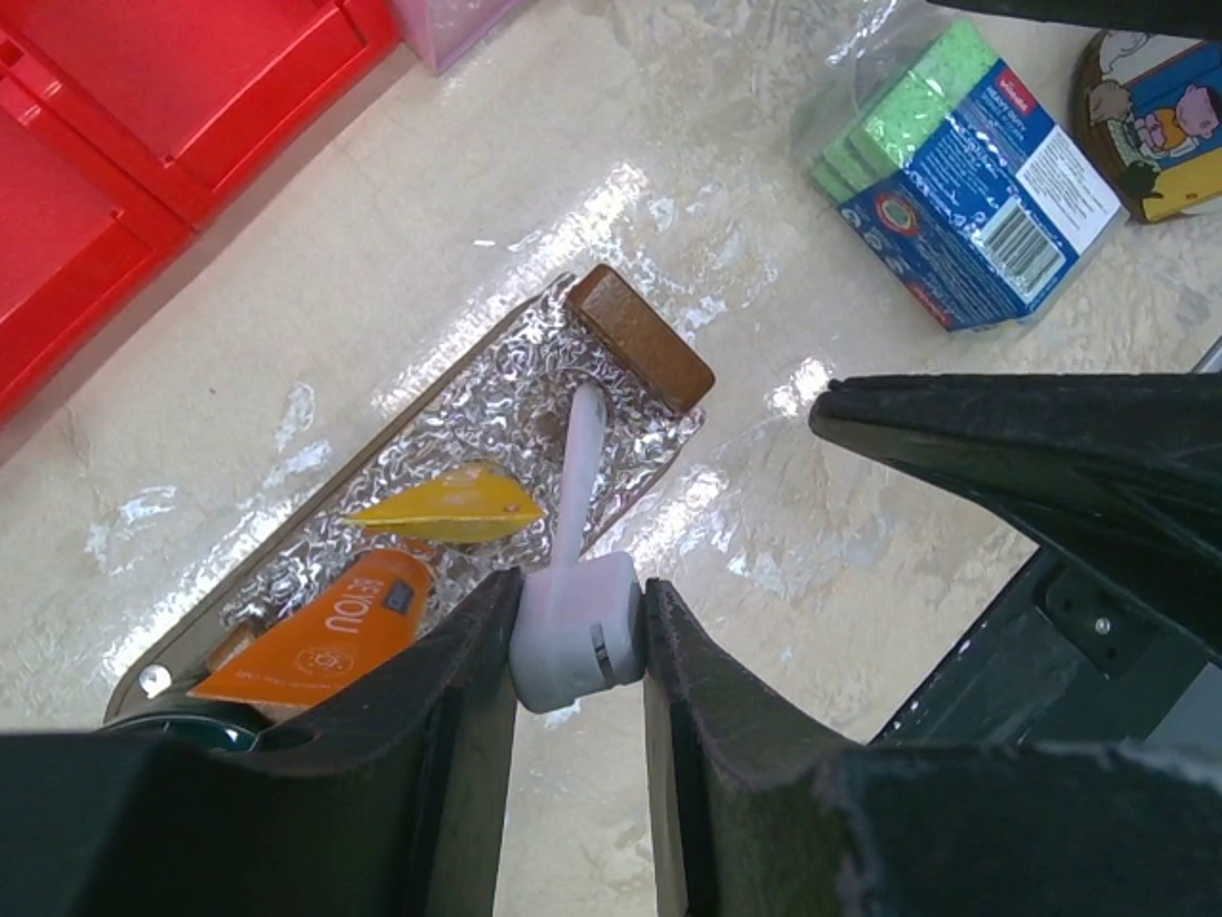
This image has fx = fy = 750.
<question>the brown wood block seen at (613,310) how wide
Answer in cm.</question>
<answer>approx. 2.1 centimeters</answer>
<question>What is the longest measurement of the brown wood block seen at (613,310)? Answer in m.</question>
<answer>approx. 0.058 meters</answer>
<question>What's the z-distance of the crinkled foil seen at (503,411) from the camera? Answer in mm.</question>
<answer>approx. 265 millimeters</answer>
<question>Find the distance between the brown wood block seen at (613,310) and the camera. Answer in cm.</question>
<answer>approx. 25.8 centimeters</answer>
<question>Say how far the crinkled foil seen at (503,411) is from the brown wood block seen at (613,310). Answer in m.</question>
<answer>approx. 0.053 meters</answer>
